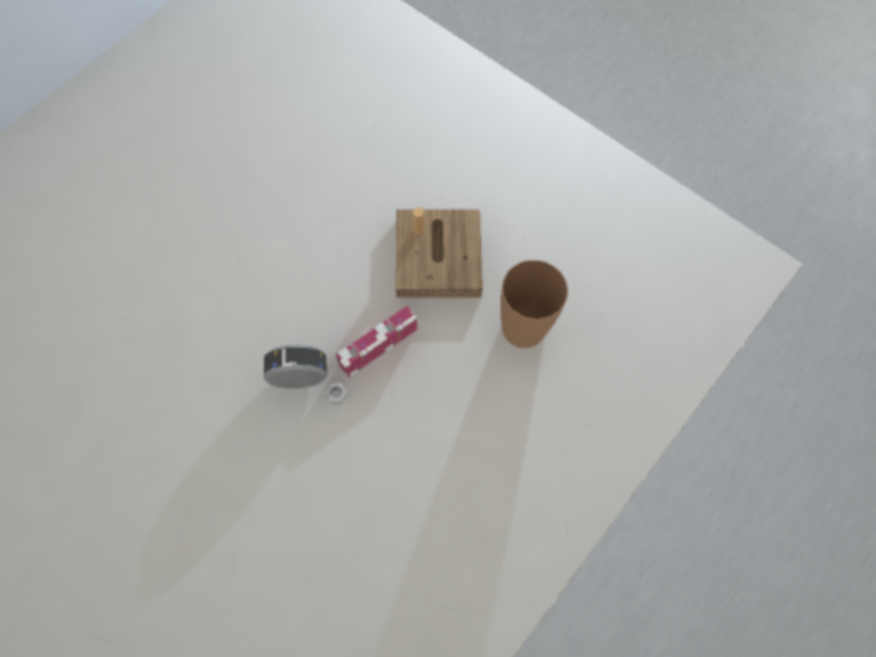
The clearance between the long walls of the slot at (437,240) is 1.8 centimetres.
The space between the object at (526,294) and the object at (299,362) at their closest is 24.4 centimetres.
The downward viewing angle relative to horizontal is 68°.
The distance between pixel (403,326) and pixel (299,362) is 15.4 centimetres.
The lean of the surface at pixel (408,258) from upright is 89°.
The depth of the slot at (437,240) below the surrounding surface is 2.4 centimetres.
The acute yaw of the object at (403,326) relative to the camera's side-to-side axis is 37°.
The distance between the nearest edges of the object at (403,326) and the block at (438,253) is 3.3 centimetres.
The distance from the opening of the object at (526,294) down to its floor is 12.6 centimetres.
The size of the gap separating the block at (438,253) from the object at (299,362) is 14.0 centimetres.
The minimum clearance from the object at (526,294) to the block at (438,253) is 4.1 centimetres.
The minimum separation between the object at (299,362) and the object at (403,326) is 1.3 centimetres.
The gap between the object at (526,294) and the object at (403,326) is 11.5 centimetres.
